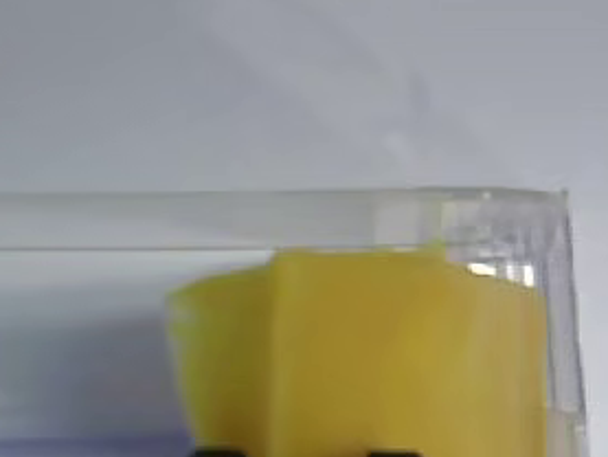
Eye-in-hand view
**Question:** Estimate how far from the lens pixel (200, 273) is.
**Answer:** 209 mm.

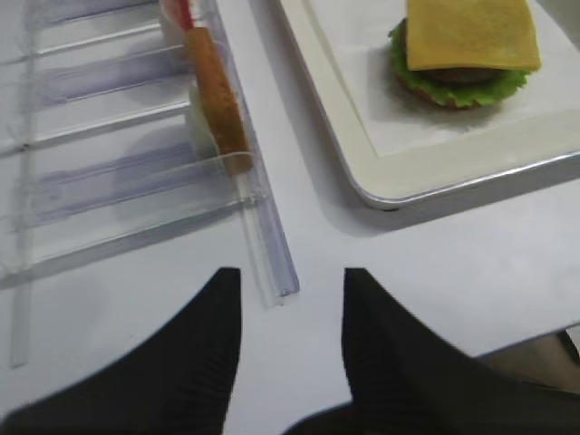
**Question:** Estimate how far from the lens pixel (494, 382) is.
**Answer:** 66 mm.

